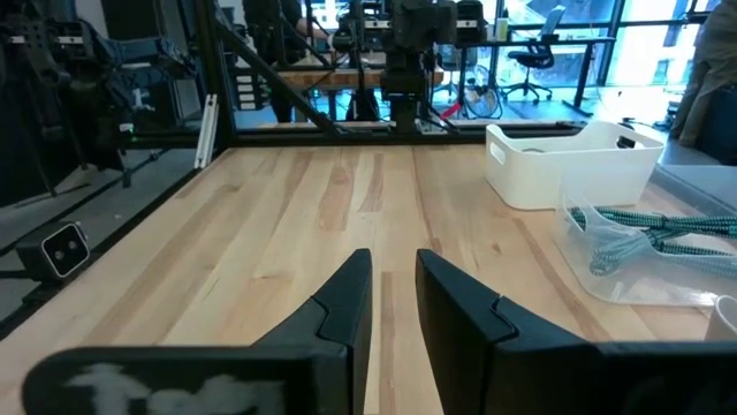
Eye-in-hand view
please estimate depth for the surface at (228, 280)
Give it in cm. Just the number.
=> 37.2
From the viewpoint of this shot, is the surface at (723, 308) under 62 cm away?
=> Yes.
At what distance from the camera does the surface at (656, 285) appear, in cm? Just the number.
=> 30.7
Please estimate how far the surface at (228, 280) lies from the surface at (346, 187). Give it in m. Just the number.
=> 0.245
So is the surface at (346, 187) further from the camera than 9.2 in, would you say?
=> Yes.
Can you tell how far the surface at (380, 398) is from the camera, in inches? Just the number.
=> 10.1
